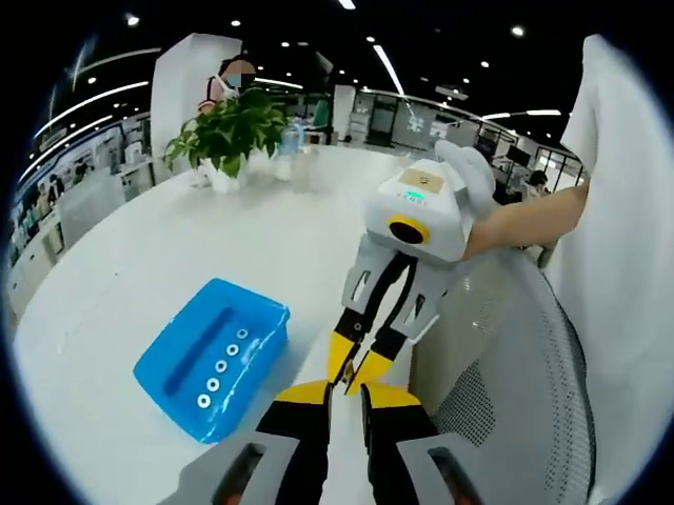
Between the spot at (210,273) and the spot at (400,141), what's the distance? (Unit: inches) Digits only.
233.2

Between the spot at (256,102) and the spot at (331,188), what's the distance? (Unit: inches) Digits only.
15.1

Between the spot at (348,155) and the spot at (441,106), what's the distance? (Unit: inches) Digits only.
200.3

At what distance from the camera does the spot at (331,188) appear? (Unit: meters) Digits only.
0.693

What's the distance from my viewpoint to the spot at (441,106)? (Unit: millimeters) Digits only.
4064

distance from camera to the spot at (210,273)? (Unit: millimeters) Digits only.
334

